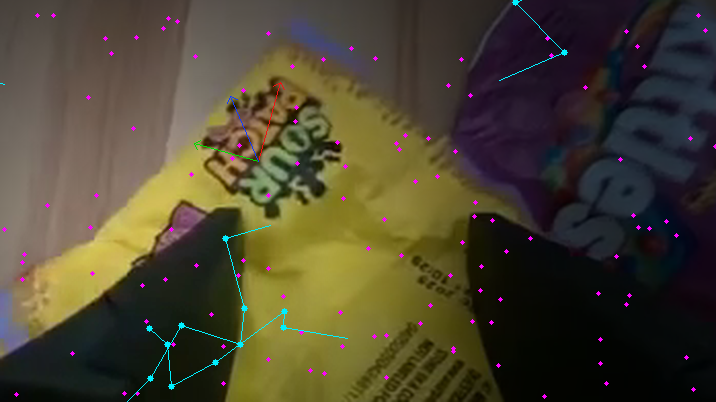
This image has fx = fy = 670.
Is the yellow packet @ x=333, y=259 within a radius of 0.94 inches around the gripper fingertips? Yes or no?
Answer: Yes
